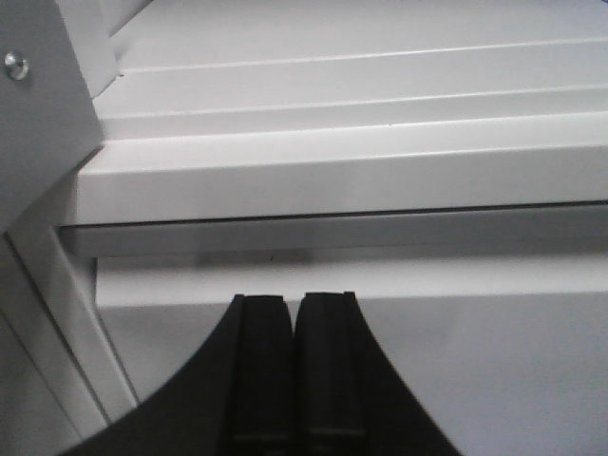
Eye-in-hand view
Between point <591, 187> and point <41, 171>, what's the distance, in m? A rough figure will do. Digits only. 0.18
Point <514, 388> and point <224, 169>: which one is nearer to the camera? point <224, 169>
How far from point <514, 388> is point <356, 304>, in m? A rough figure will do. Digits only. 0.16
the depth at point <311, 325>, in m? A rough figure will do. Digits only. 0.10
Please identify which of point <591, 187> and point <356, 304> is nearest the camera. point <356, 304>
